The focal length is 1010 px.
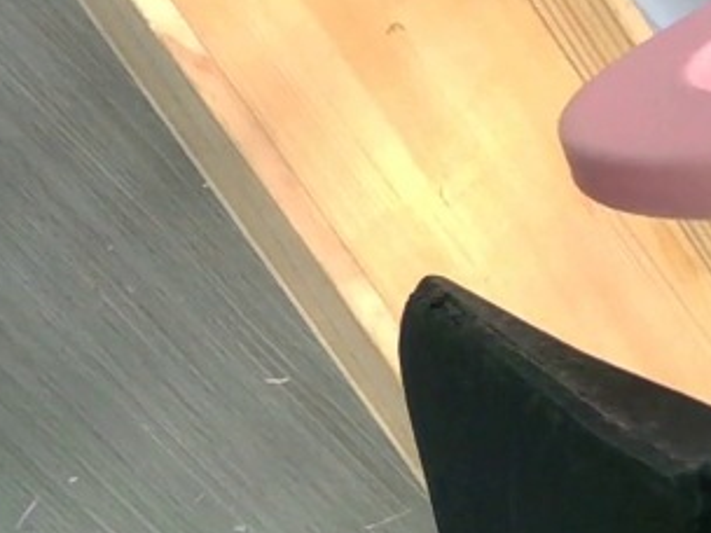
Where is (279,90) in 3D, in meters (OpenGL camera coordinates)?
(-0.039, 0.089, -0.513)

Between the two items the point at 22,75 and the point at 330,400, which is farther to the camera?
the point at 330,400

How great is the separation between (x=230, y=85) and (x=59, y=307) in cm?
12.9

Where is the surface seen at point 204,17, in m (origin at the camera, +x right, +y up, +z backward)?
(-0.074, 0.124, -0.493)

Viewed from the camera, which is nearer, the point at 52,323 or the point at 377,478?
the point at 52,323

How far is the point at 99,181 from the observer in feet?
1.540

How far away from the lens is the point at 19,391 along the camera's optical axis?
44.6 centimetres

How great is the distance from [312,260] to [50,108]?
142 millimetres

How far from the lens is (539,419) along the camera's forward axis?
11.0 cm

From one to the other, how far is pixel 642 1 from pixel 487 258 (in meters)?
0.213

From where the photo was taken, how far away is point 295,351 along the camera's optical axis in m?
0.518

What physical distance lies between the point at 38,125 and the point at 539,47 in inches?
11.42

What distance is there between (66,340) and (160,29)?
0.490ft

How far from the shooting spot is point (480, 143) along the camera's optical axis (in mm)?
573

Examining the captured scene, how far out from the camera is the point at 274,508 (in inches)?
20.00

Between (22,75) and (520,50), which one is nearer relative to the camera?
(22,75)

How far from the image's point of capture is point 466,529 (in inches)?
5.20

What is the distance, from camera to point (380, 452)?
0.539 meters

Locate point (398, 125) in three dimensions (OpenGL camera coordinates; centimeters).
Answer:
(2.1, 7.5, -54.7)

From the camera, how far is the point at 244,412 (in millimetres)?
502

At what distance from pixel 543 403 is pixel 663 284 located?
1.781 feet
